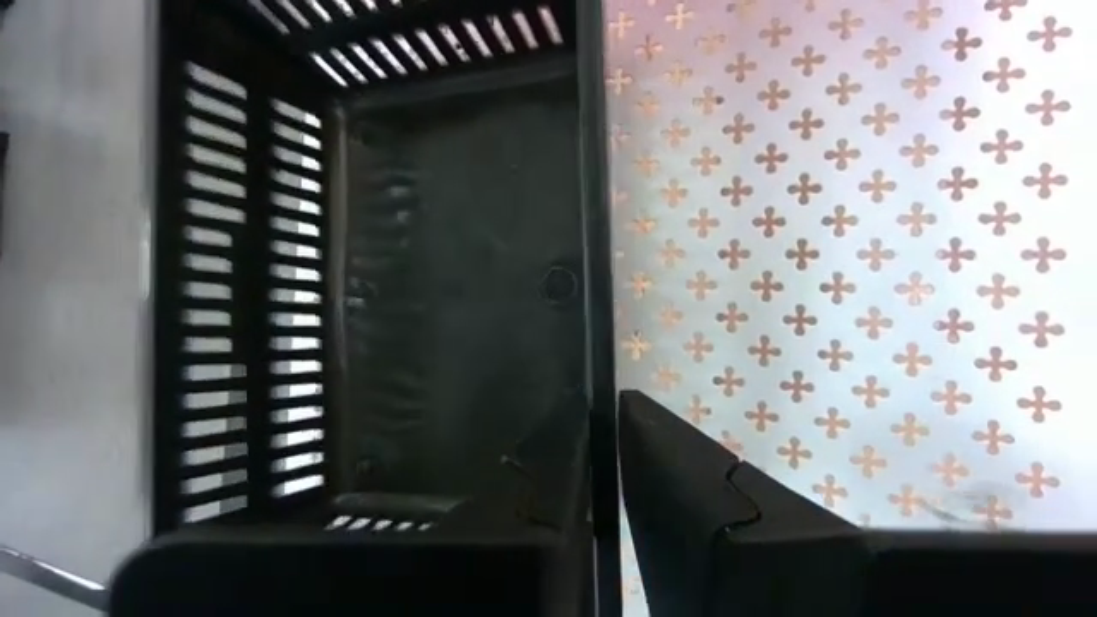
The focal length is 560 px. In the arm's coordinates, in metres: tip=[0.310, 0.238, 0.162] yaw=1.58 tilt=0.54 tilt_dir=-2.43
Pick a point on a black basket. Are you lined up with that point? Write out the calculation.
Black basket: pixel (386, 314)
Where the gripper would land: (646, 393)
Offset right in the image ≈ -0.080 m
Offset up in the image ≈ 0.023 m
Image right, in the arm's axes = (cos(yaw), sin(yaw)) = (cos(1.58), sin(1.58)) = (-0.009, 1.000)
Image up, in the arm's axes = (-sin(yaw), cos(yaw)) = (-1.000, -0.009)
Move = offset right × image right + offset up × image up = -0.080 × (-0.009, 1.000) + 0.023 × (-1.000, -0.009) = (-0.022, -0.080) m
New position = tip + move = (0.310, 0.238) + (-0.022, -0.080) = (0.288, 0.158) m
Length of the move = √((-0.022)² + (-0.080)²) = 0.083 m
Lined up (within 0.02 m)? 0.083 ≥ 0.02, so no
